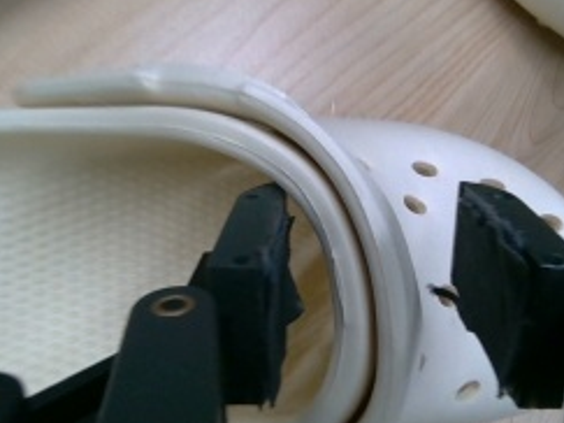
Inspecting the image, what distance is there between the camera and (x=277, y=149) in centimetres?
9.5

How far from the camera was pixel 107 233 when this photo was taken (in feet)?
0.529

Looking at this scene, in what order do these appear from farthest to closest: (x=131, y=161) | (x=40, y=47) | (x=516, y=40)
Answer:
(x=516, y=40)
(x=40, y=47)
(x=131, y=161)

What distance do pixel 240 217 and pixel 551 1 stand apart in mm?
226

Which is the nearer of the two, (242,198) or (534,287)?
(534,287)

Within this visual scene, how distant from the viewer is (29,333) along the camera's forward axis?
0.487 ft

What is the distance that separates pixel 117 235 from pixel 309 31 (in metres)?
0.117

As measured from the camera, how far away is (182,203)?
16.6 centimetres

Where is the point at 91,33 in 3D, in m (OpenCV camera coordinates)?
(-0.067, -0.063, 0.185)

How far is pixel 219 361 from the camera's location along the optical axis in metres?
0.062

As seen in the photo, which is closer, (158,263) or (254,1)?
(158,263)

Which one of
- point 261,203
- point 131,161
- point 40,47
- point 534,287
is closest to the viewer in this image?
point 534,287

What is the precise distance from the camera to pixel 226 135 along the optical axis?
0.314 feet

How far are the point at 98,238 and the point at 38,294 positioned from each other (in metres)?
0.023

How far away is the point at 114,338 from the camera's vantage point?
0.160 m

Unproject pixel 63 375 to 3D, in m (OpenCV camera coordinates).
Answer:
(-0.063, 0.047, 0.150)

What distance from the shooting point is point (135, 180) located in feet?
0.515

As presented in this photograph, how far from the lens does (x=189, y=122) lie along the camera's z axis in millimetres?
96

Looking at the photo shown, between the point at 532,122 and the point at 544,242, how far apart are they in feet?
0.636

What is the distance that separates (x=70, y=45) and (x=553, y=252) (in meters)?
0.170

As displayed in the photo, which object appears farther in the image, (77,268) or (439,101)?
(439,101)

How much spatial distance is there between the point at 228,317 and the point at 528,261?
45 mm

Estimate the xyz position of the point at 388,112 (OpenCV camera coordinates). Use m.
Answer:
(0.047, -0.043, 0.216)
